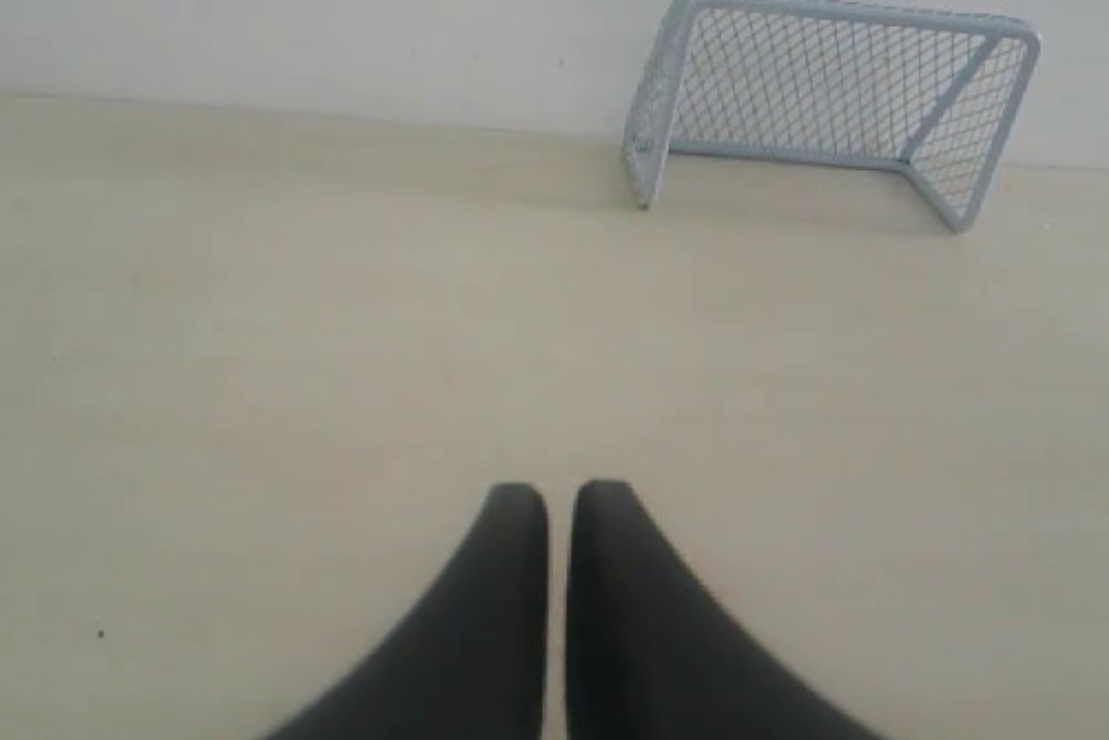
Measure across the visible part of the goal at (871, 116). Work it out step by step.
Actual size: about 21.1 cm
Edge pixels: (636, 92), (1011, 131)
Size in the image = sqrt((1011 - 636)^2 + (131 - 92)^2) = 377 px
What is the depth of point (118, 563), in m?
0.347
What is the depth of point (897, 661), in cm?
35.7
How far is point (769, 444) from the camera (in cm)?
44.5
